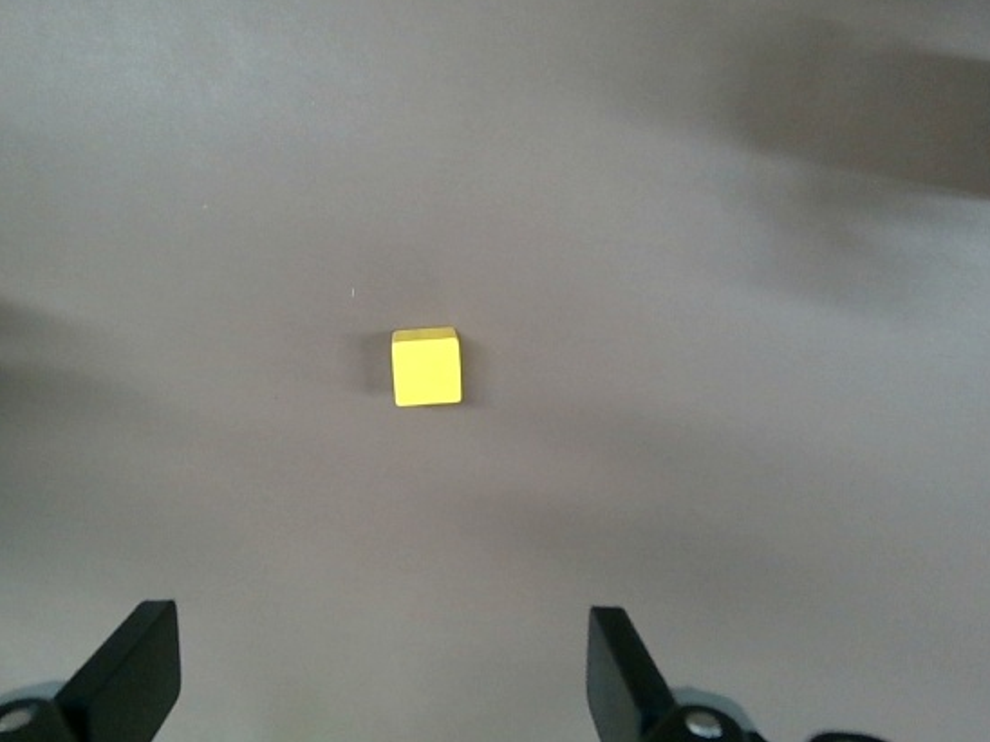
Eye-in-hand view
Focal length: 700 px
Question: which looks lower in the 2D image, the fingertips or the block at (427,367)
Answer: The fingertips.

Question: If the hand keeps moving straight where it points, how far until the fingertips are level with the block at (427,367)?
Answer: Roughly 360 mm.

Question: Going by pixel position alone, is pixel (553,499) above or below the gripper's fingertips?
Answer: Above.

